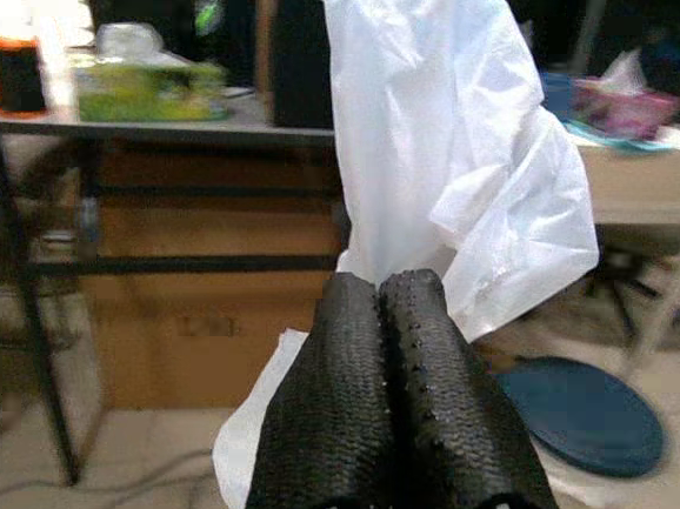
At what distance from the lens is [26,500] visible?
0.860 m

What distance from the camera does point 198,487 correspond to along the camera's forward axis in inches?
35.77

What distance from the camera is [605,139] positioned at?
785 mm

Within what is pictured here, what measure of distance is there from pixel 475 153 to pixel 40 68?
643mm

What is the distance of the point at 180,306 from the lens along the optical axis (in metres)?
0.917

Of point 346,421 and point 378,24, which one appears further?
point 378,24

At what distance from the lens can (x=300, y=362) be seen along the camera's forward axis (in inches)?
2.65

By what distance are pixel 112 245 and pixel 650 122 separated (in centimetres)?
94.7

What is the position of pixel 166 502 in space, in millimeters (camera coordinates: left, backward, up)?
(323, -881, -463)

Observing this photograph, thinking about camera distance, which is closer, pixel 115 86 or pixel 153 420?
pixel 115 86

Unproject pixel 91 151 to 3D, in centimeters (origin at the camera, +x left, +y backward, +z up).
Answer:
(37.9, -72.1, 15.8)

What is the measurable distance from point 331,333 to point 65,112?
2.207ft

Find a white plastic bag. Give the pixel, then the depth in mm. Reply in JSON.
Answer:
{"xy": [459, 179], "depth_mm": 114}

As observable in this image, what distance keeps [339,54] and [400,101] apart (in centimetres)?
1.9

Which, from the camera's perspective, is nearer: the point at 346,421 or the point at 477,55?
the point at 346,421

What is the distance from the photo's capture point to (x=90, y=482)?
89.6cm

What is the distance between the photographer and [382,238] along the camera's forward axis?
0.366 feet

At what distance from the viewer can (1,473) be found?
894mm
